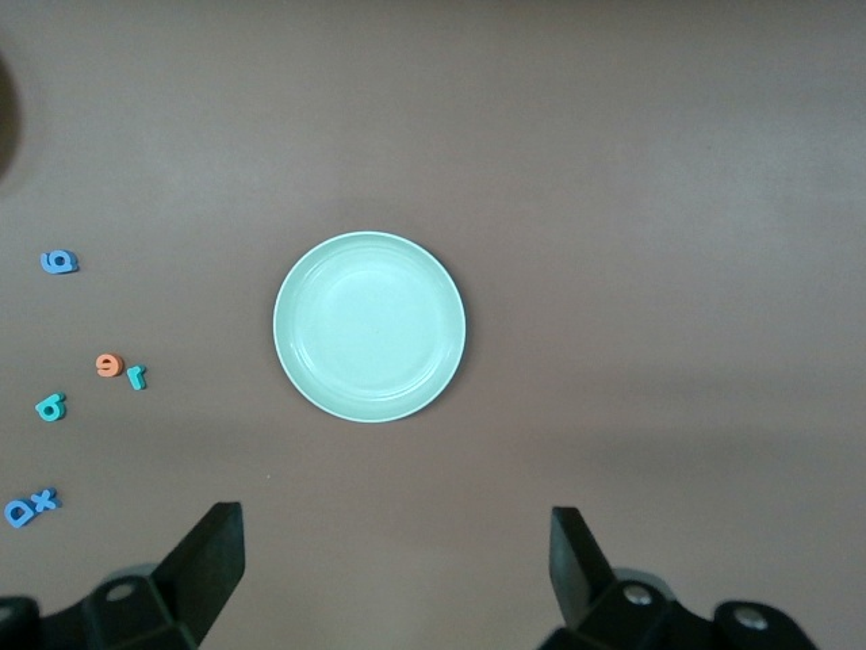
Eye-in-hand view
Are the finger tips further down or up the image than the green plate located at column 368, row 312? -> down
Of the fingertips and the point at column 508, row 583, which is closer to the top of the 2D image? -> the fingertips
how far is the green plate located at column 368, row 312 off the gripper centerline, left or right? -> left 5.7 centimetres
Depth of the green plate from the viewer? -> 55.6 centimetres
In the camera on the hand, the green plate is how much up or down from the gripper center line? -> up 3.0 centimetres
